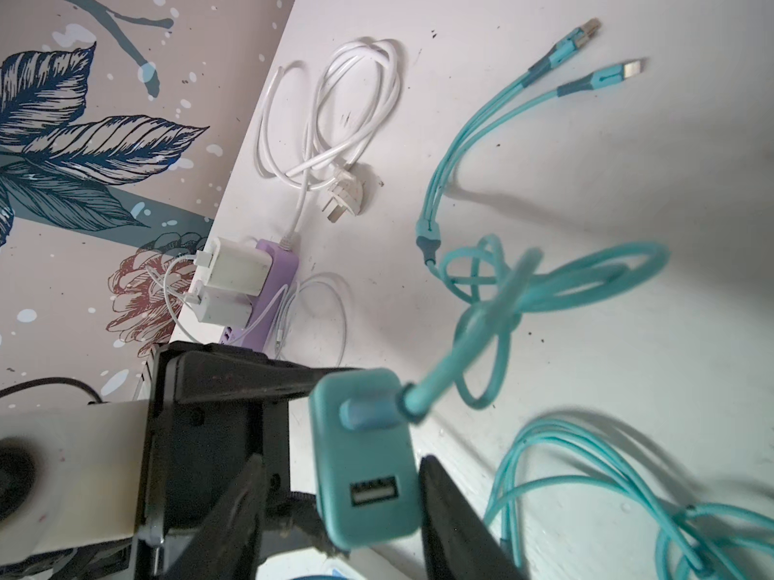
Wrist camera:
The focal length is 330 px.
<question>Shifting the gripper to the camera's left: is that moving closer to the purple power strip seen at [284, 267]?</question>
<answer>Yes.</answer>
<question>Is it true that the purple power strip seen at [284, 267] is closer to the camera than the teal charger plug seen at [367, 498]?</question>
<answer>No.</answer>
